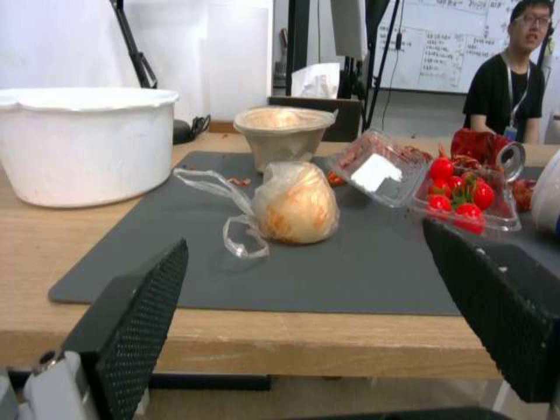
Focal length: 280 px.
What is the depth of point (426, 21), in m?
2.30
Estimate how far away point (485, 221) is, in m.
0.28
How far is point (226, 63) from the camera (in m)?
0.71
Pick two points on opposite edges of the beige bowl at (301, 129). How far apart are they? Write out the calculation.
Actual size ≈ 14.0 cm
Edge pixels: (248, 142), (333, 122)
Size in the image = √((333 − 248)² + (142 − 122)²) = 87 px
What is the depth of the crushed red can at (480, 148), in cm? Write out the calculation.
Actual size ≈ 13.0 cm
Edge pixels: (454, 137), (523, 167)
Size in the image = √((523 − 454)² + (167 − 137)²) = 75 px
Distance from the camera = focal length × actual size ÷ size in the image = 280 × 13.0 ÷ 75 = 48.5 cm
